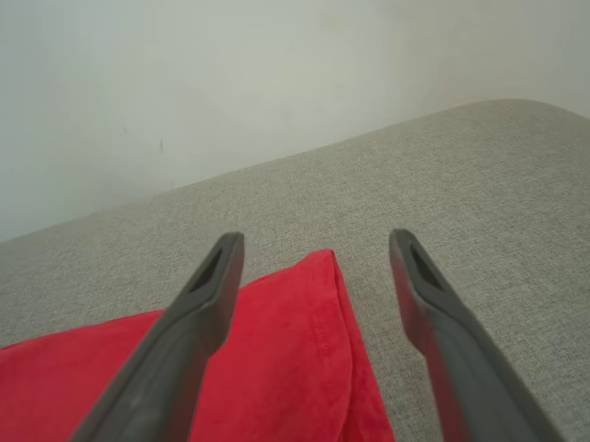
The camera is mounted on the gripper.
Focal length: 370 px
In terms of distance from the camera, does point column 170, row 123 exceed point column 12, row 415?
yes
For this image, is the camera closer to point column 194, row 24 or not, when compared with point column 562, row 219?
no
Does the camera see point column 172, row 182 at a greater distance than point column 336, row 236?
yes
Guess how far point column 343, row 45 is from the lens.
46.8 cm
Next, the distance between point column 562, row 219 and point column 12, row 415.
30.9 cm
